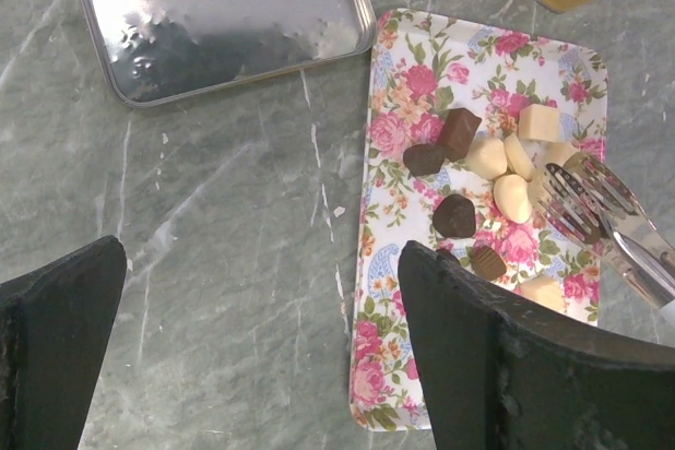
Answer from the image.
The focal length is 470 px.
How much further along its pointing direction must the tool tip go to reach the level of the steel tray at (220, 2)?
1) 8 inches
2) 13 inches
1
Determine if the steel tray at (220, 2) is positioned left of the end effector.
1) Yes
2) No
1
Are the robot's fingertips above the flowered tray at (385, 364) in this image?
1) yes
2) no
1
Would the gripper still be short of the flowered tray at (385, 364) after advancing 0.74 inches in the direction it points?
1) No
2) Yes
2
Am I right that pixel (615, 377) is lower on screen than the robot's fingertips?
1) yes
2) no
1
